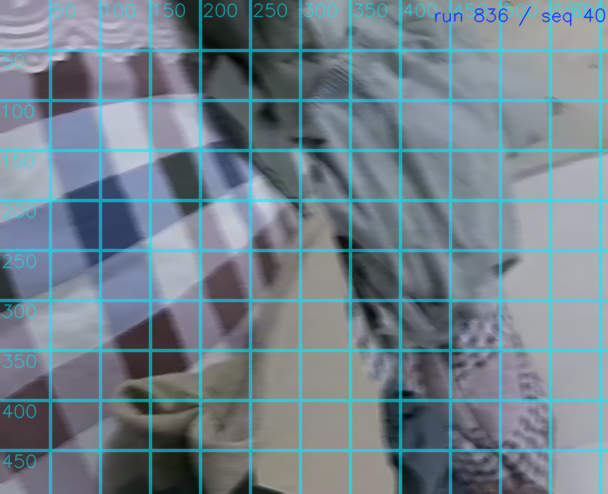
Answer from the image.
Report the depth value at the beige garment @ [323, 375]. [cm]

27.0

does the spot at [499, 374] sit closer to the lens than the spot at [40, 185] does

No

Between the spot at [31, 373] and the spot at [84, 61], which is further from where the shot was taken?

spot at [84, 61]

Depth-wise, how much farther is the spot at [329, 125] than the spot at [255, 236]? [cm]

32.2

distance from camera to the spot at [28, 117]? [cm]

13.3

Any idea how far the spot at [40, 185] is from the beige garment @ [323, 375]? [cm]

18.6

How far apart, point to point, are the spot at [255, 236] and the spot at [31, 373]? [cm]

13.4

